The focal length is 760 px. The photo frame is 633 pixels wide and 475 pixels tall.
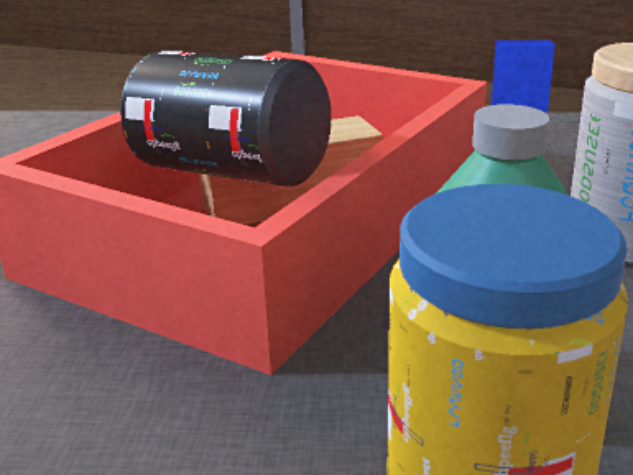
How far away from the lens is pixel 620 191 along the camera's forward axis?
447 mm

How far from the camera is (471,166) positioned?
307mm

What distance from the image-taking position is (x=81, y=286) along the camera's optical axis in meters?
0.447

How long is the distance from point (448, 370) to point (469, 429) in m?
0.020

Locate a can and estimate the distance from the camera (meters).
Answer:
(227, 115), 0.419 meters

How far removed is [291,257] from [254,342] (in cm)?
4.8

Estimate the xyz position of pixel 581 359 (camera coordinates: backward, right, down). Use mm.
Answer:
(-204, 73, 34)

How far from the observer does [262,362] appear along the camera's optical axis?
390mm

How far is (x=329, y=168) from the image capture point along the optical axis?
21.09 inches

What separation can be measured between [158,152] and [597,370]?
0.318m

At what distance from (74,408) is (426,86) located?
35.9 cm

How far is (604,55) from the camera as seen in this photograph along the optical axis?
0.444 meters

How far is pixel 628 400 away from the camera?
361mm

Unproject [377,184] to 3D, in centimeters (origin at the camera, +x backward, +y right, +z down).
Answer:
(-44.8, 3.6, -3.1)

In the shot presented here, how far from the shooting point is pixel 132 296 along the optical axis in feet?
1.394
